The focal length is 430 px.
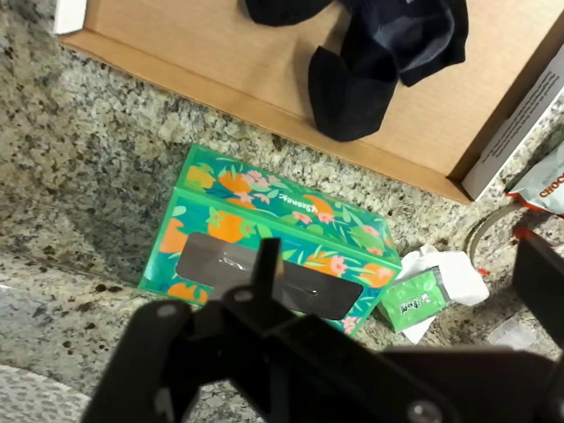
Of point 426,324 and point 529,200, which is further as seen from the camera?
point 426,324

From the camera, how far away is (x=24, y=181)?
0.46 m

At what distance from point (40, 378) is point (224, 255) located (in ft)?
0.74

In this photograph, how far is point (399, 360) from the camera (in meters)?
0.09

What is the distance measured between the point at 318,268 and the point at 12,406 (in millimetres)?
346

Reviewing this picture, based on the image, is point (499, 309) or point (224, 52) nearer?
point (224, 52)

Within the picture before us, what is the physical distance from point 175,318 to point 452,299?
19.21 inches

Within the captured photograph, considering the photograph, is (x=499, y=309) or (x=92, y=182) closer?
(x=92, y=182)

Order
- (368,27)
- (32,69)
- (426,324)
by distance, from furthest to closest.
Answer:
(426,324) > (32,69) > (368,27)

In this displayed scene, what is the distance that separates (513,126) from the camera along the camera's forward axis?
403 millimetres

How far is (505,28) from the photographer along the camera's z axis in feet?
1.21

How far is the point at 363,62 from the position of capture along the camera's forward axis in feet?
1.19

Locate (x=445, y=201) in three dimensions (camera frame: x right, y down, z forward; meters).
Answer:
(0.187, -0.012, 0.479)

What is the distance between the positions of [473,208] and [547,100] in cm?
15.0

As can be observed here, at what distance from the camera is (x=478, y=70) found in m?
0.39

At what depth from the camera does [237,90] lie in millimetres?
406

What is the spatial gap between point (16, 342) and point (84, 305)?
0.275 ft

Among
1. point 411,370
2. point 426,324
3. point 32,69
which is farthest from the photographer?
point 426,324

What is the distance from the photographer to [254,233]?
15.24 inches

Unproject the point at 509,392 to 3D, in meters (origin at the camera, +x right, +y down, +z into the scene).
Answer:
(0.044, 0.035, 0.080)

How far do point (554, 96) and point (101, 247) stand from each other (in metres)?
0.46

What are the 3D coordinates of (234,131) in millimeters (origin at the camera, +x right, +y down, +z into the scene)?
(-46, -80, 433)

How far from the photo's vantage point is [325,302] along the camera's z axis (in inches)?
17.00
